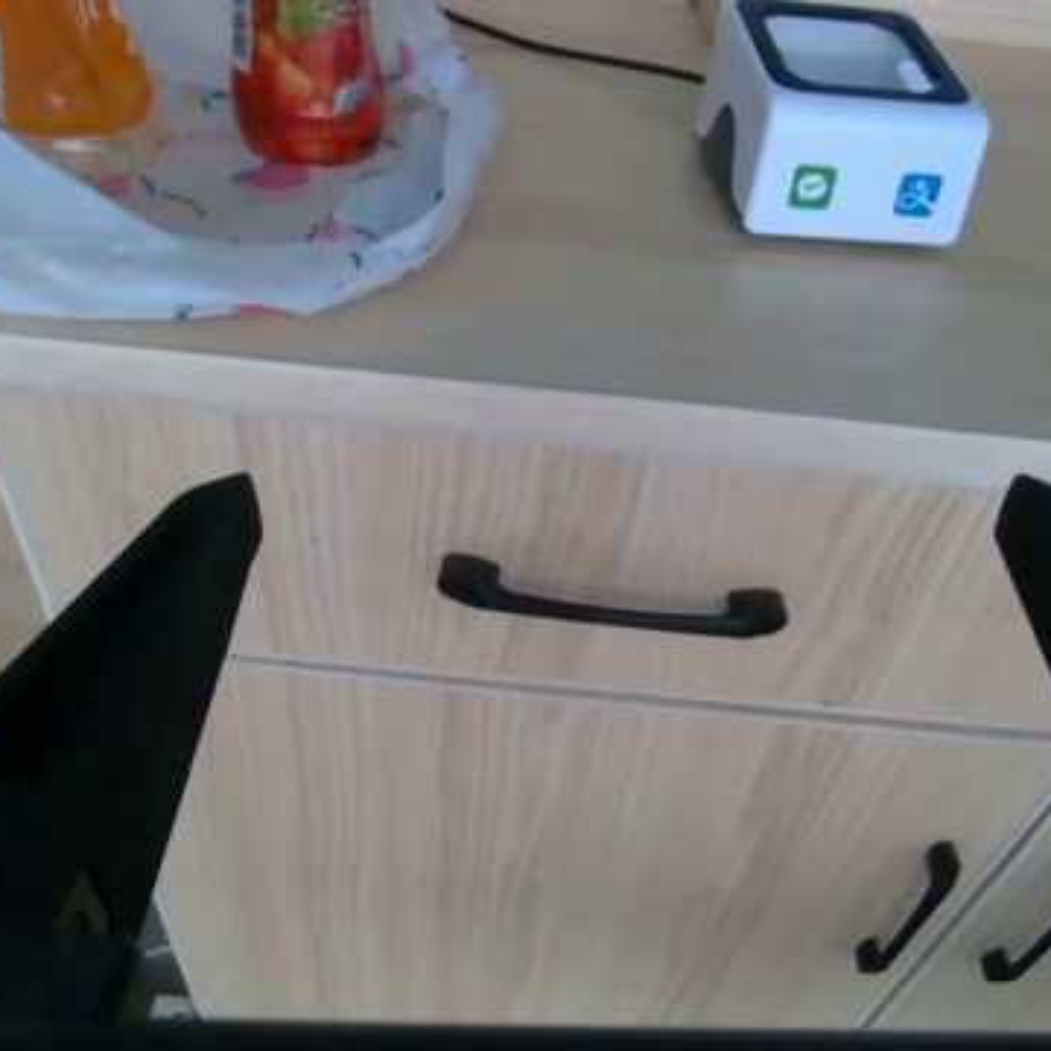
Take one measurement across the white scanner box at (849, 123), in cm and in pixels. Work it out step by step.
Physical size ~ 12.6 cm
Edge pixels: (699, 112), (987, 134)
Size in the image = sqrt((987 - 699)**2 + (134 - 112)**2) = 289 px
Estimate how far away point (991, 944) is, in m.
0.538
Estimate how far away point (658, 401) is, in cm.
30.6
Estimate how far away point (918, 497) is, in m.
0.328
